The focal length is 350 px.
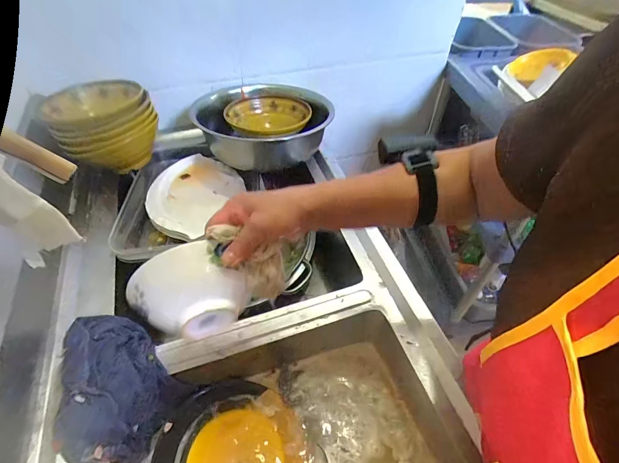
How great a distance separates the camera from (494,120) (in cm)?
112.1

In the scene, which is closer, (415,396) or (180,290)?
(180,290)

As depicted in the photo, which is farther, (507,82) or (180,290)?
(507,82)

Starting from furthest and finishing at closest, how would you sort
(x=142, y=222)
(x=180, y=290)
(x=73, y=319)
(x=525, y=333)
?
(x=142, y=222) > (x=73, y=319) > (x=180, y=290) > (x=525, y=333)

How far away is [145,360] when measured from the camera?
489 millimetres

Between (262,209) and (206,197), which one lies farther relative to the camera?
(206,197)

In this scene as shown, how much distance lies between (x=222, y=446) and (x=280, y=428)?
0.302 ft

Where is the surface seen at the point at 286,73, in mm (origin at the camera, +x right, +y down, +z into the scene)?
(-67, -464, 1017)

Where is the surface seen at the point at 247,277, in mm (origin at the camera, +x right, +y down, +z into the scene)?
(-71, 53, 397)

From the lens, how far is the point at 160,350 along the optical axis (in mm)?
519

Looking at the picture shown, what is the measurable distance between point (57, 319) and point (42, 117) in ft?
1.38

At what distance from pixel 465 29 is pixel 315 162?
585 millimetres

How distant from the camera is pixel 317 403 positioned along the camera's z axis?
0.58 meters

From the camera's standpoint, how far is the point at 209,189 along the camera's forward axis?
30.40 inches

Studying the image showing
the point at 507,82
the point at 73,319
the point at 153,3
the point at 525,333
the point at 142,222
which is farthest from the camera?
the point at 507,82

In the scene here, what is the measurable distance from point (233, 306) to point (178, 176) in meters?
0.50

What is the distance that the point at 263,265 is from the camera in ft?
1.30

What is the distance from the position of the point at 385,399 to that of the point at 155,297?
1.377 ft

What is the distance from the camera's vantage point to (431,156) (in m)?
0.41

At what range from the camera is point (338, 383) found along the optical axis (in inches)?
23.63

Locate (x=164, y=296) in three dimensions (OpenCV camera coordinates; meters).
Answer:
(-0.158, 0.070, 0.377)

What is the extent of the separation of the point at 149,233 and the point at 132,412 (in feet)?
1.19

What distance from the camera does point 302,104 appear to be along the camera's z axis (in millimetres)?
855
